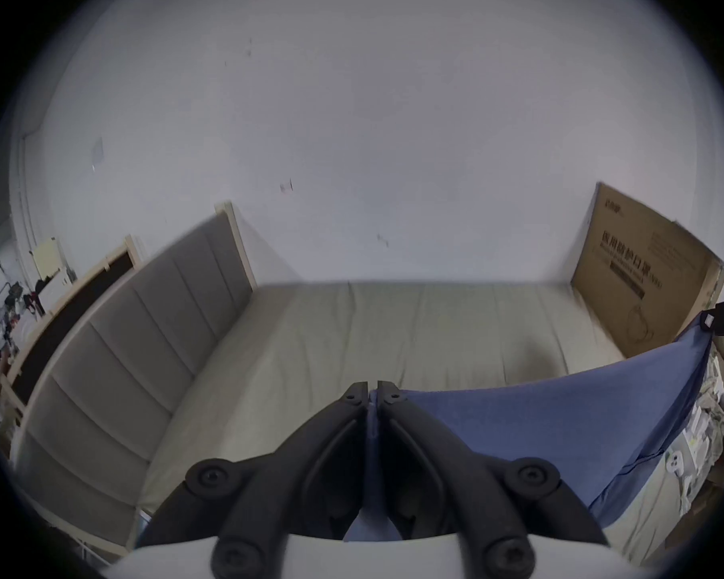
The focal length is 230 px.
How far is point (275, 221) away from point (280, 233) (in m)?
0.051

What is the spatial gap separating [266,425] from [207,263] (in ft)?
1.797

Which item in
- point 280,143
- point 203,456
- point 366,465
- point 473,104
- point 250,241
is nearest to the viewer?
point 366,465

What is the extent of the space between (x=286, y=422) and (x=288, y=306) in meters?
0.451

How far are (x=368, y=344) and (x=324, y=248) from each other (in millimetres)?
420

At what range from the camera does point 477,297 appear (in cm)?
76.1

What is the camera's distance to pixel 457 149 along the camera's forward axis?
1.967ft

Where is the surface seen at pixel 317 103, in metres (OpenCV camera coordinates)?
(-0.146, -0.592, 0.559)

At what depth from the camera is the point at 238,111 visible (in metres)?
0.567

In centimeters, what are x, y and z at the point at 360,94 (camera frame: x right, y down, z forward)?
(-1.2, -60.1, 53.4)

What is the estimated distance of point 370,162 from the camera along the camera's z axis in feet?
2.181

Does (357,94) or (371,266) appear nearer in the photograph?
(357,94)

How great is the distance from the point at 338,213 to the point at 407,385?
0.601m

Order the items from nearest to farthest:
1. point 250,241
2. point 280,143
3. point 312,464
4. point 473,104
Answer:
point 312,464 → point 473,104 → point 280,143 → point 250,241

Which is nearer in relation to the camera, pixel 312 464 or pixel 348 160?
pixel 312 464

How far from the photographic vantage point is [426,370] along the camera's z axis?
0.544 metres

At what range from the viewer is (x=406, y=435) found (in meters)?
0.068

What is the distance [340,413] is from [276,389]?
53.9 centimetres

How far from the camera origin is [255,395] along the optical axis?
0.514 metres

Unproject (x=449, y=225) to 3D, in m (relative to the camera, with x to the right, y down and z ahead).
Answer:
(0.310, -0.231, 0.752)

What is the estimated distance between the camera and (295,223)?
2.668 feet

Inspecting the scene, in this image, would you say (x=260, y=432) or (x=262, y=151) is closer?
(x=260, y=432)

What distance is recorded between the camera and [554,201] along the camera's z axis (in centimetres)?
62.3
